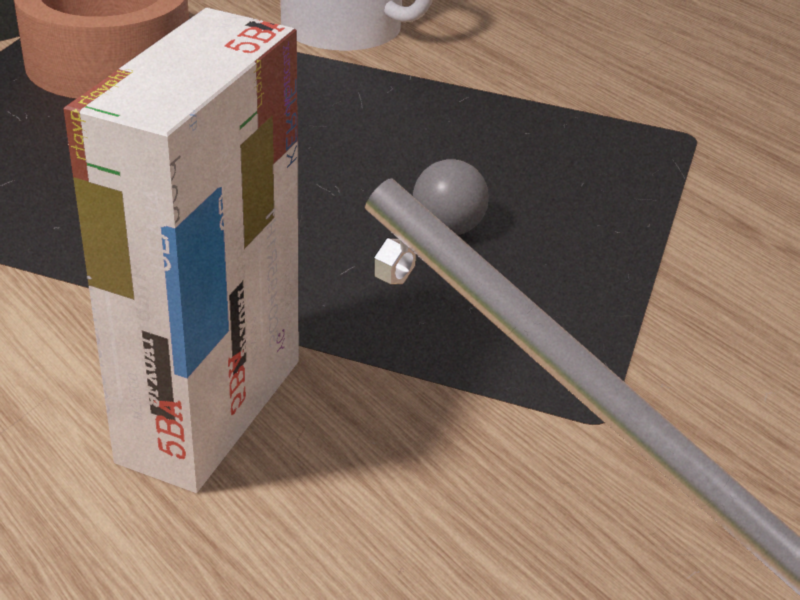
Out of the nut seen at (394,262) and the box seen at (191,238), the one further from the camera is the box.
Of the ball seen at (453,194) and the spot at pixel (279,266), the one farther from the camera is the ball seen at (453,194).
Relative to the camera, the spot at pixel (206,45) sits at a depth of 41.4 cm.
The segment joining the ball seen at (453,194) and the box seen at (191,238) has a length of 21.8 cm.
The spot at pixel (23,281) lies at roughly 56.8 cm from the camera.
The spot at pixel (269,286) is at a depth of 47.3 cm.
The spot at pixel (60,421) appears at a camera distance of 49.2 cm.
